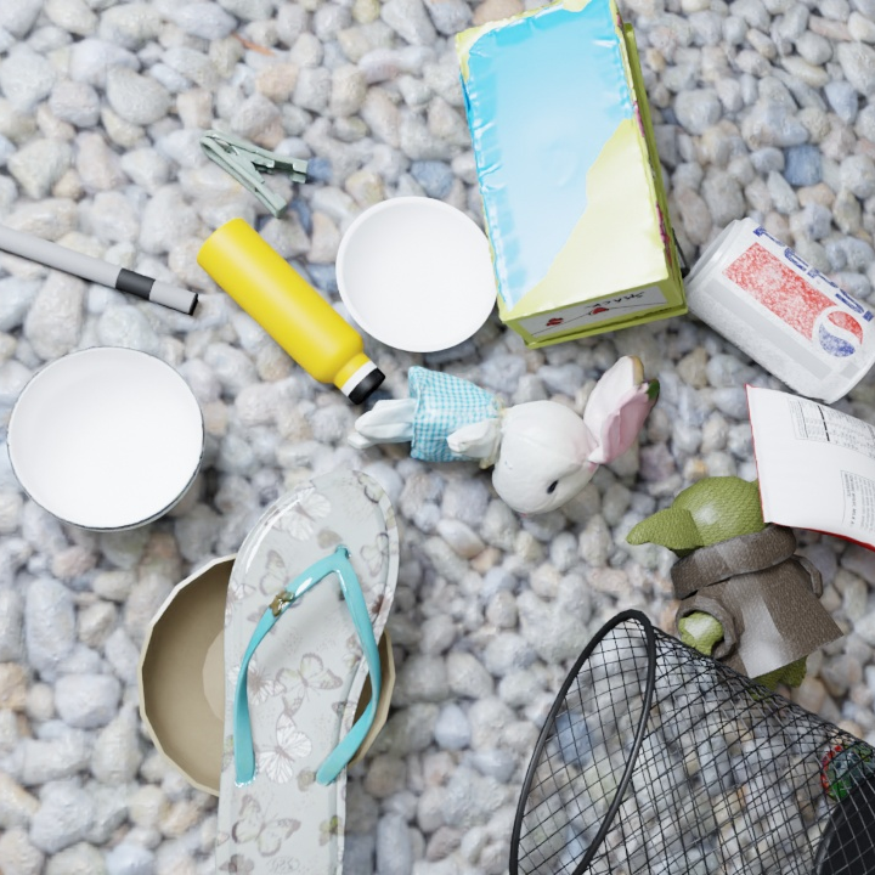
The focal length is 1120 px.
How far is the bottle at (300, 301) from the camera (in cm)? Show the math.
Opposite edges: (212, 234), (374, 393)
Real span: about 15.2 cm
Span in the image = sqrt((374 - 212)^2 + (393 - 234)^2) = 227 px
Distance = focal length * real span / span in the image = 1120 * 15.2 / 227 = 75.0 cm
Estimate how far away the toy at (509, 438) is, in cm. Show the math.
Opposite edges: (349, 439), (645, 421)
Real span: about 19.7 cm
Span in the image = sqrt((645 - 349)^2 + (439 - 421)^2) = 297 px
Distance = focal length * real span / span in the image = 1120 * 19.7 / 297 = 74.3 cm
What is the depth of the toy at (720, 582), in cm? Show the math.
Opposite edges: (680, 492), (799, 684)
Real span: about 15.4 cm
Span in the image = sqrt((799 - 680)^2 + (684 - 492)^2) = 226 px
Distance = focal length * real span / span in the image = 1120 * 15.4 / 226 = 76.3 cm
